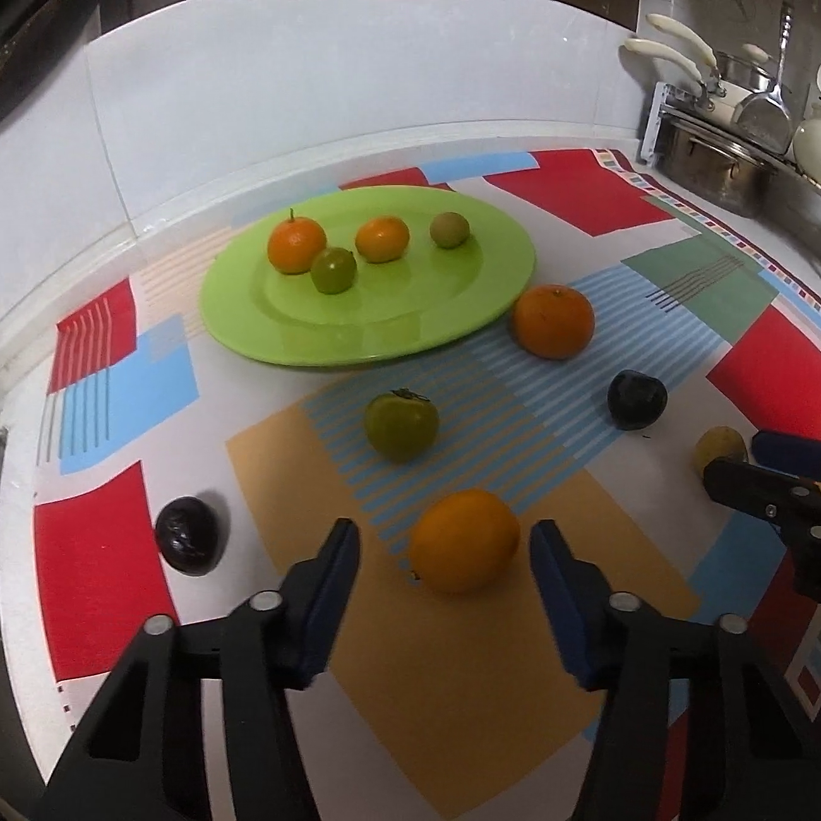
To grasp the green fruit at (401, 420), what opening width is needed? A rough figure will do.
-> 1 in
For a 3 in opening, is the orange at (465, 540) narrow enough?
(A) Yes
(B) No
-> A
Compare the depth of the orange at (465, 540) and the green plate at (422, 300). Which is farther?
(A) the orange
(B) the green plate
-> B
